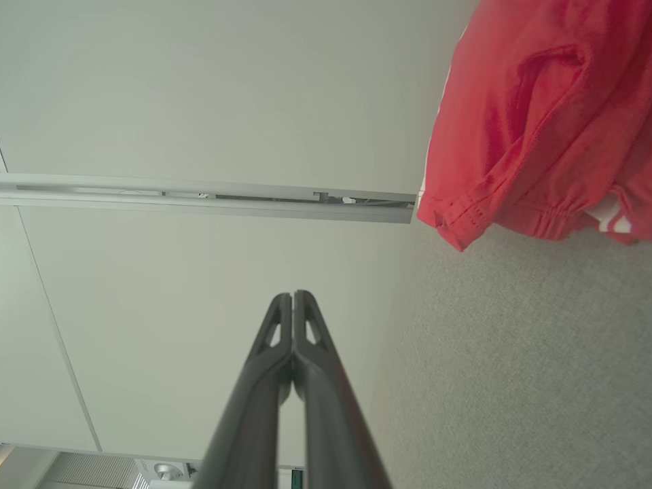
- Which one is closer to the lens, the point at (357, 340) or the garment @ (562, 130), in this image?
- The garment @ (562, 130).
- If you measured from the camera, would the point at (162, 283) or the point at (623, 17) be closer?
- The point at (623, 17).
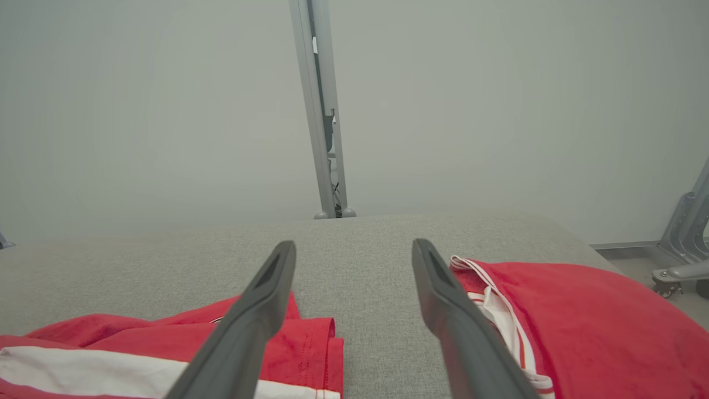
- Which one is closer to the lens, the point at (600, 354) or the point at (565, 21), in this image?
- The point at (600, 354).
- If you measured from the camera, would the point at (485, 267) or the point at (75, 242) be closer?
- The point at (485, 267).
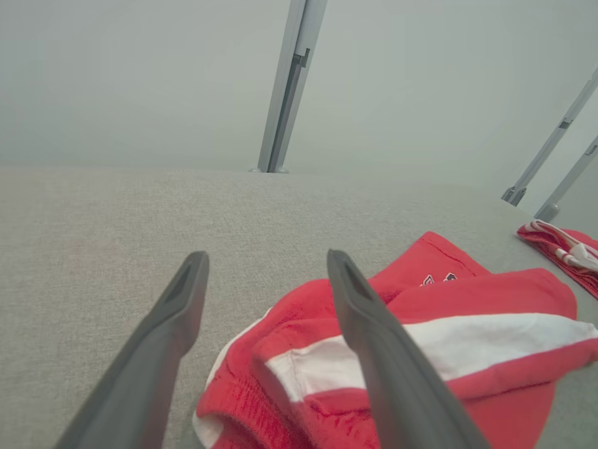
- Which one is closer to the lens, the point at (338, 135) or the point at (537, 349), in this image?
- The point at (537, 349).
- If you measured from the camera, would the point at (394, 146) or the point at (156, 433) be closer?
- The point at (156, 433).
